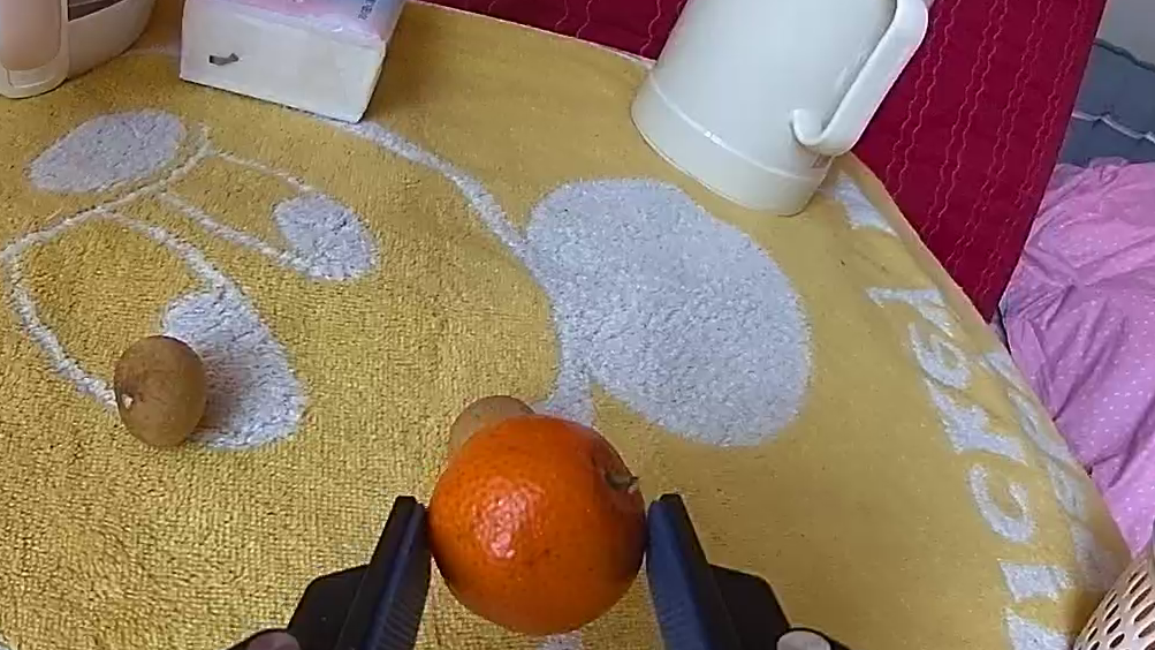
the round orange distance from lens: 10.9 centimetres
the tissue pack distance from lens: 27.2 centimetres
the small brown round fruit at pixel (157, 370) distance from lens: 15.6 centimetres
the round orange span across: 3.7 centimetres
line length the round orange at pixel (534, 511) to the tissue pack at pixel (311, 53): 23.9 centimetres
